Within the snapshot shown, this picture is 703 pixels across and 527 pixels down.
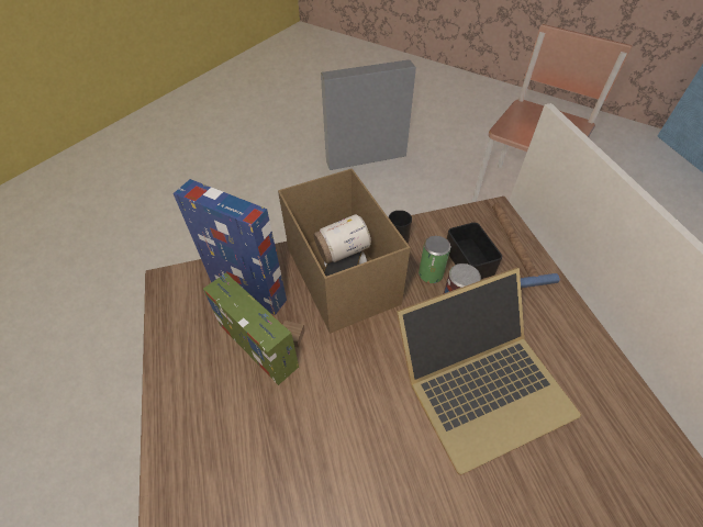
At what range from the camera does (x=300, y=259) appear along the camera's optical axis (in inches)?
42.77

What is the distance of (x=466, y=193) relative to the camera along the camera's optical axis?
2.593 m

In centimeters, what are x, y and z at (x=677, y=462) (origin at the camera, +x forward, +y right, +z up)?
(85.8, 64.9, -39.7)

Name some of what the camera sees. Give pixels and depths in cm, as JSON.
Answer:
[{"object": "box", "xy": [233, 240], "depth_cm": 91.2}, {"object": "bin", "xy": [473, 248], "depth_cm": 121.6}, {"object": "hammer", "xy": [523, 255], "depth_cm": 117.2}]

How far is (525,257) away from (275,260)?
0.672 metres

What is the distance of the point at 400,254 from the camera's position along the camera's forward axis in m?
0.933

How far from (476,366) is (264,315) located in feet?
1.602

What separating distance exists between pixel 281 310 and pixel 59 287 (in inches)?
66.23

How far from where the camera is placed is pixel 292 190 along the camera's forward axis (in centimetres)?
106.7

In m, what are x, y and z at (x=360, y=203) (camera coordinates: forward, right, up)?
(1.120, 0.024, 0.156)

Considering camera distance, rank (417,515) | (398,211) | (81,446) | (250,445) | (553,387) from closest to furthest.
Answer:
(417,515)
(250,445)
(553,387)
(398,211)
(81,446)

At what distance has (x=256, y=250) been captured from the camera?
894 millimetres

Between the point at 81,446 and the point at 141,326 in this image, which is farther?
the point at 141,326

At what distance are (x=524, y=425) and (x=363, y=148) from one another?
209.2 cm

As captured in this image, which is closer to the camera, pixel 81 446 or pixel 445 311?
pixel 445 311

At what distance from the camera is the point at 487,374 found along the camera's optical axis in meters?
0.966

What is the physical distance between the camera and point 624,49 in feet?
6.470

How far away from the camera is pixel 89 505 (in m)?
1.550
